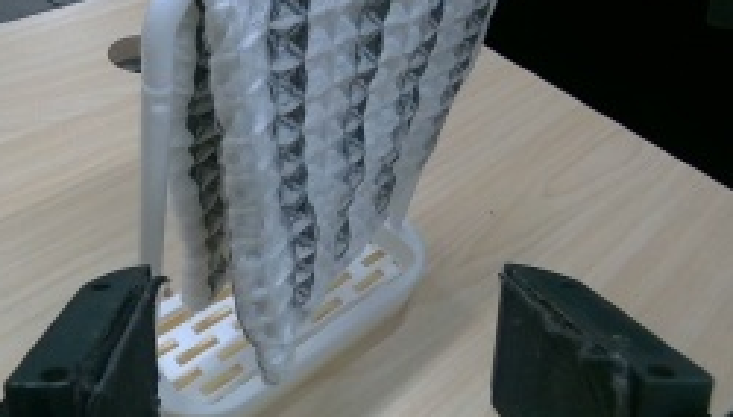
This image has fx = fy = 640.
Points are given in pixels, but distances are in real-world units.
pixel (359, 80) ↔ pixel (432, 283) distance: 18.6 centimeters.
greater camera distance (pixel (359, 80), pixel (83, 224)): Pixel (83, 224).
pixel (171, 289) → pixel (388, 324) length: 11.0 centimeters.
